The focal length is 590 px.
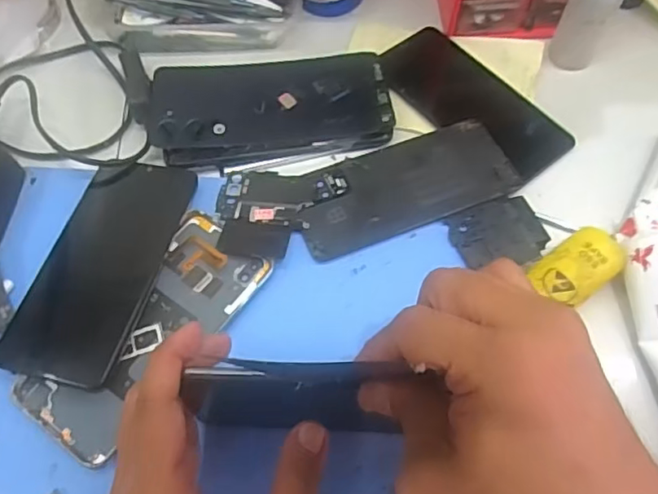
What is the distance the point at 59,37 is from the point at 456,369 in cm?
48.1

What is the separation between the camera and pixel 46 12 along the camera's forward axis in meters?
0.493

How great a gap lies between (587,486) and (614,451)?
0.057ft

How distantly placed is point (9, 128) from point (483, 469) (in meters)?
0.416

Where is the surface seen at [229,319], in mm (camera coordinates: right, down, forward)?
(-61, 45, 359)

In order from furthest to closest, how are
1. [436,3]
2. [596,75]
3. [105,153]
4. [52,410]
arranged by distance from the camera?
1. [436,3]
2. [596,75]
3. [105,153]
4. [52,410]

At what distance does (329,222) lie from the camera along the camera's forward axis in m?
0.397

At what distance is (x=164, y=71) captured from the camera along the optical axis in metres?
0.448

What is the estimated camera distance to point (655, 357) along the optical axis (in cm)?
35.3

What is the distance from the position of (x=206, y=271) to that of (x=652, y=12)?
0.445 meters

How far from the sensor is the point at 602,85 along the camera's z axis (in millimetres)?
471

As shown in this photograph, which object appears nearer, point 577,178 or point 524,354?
point 524,354

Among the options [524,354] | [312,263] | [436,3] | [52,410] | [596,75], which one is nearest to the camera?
[524,354]

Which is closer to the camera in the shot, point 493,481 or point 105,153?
point 493,481

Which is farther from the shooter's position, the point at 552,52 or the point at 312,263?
the point at 552,52

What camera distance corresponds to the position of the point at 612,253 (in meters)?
0.360

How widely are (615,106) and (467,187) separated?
151 mm

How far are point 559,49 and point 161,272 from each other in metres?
0.359

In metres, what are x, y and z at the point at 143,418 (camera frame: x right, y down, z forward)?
(-0.080, 0.074, 0.254)

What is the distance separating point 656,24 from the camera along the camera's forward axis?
511 mm

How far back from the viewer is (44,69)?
460mm

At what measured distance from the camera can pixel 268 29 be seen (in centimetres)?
47.8

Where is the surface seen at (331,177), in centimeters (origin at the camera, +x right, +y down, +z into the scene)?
(0.1, -4.9, 41.6)
